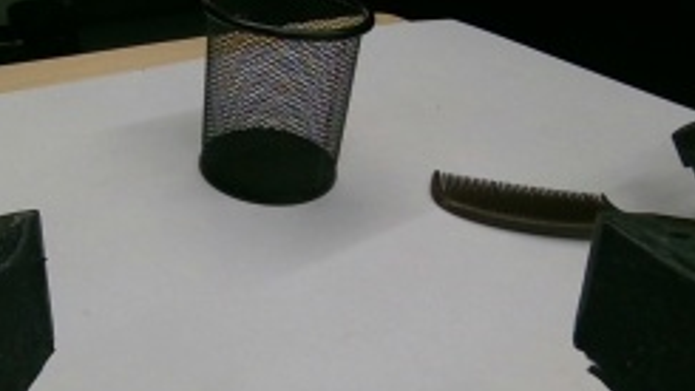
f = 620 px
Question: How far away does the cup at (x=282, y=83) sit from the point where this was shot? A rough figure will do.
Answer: 12 in.

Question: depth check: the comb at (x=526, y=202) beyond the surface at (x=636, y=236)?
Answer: Yep.

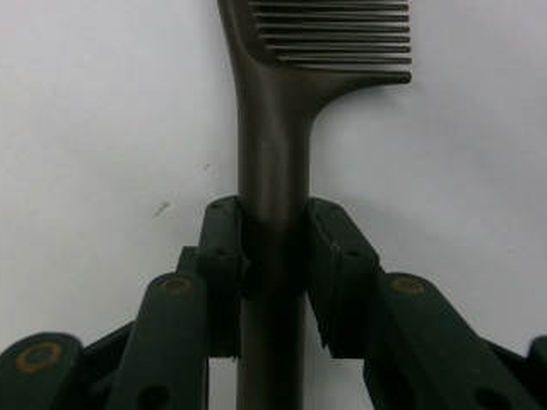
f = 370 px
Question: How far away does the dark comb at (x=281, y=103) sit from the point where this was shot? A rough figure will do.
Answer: 3 in.

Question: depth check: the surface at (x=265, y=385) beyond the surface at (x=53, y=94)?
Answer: Nope.

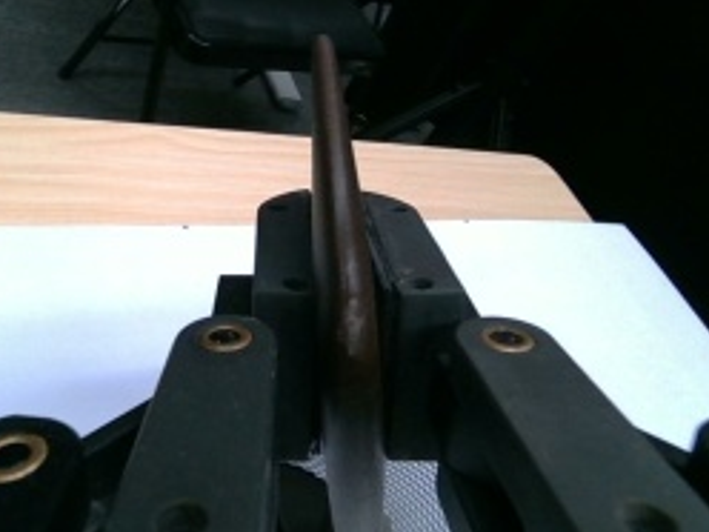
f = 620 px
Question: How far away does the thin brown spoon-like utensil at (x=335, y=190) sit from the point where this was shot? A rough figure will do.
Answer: 4 in.

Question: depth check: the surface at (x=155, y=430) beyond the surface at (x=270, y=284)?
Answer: Nope.

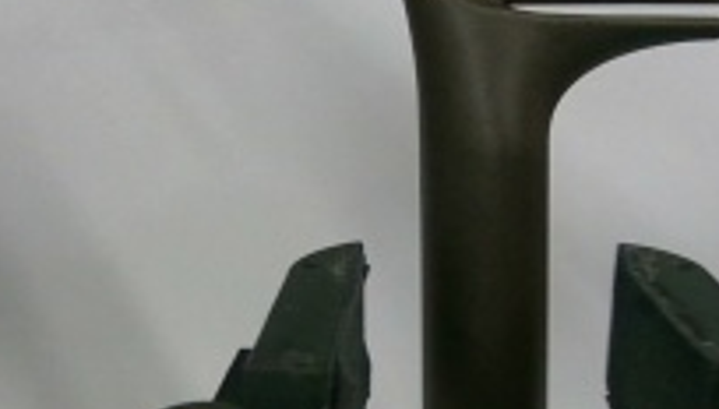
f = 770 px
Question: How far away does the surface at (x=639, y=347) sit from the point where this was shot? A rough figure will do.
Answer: 4 in.

